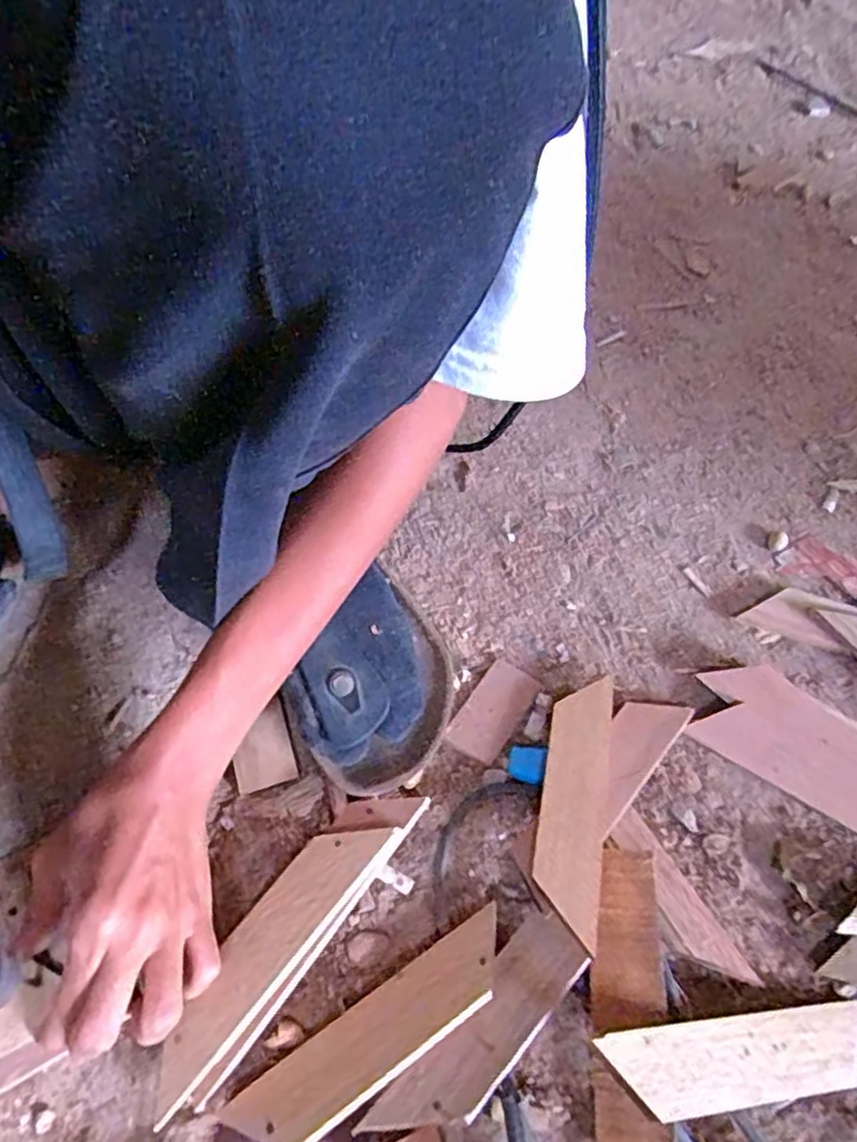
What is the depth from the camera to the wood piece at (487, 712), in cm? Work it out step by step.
Edges: (524, 671), (464, 755)
Real span parallel to the image plane ≈ 6.6 cm
Span in the image = √((524 − 464)² + (755 − 671)²) = 103 px
Focal length ≈ 680 px
Distance from the camera = focal length × real span / span in the image = 680 × 6.6 / 103 = 43.6 cm
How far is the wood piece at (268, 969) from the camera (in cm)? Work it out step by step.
Edges: (377, 828), (156, 1132)
Real span parallel to the image plane ≈ 19.3 cm
Span in the image = √((377 − 156)² + (1132 − 828)²) = 376 px
Distance from the camera = focal length × real span / span in the image = 680 × 19.3 / 376 = 34.9 cm
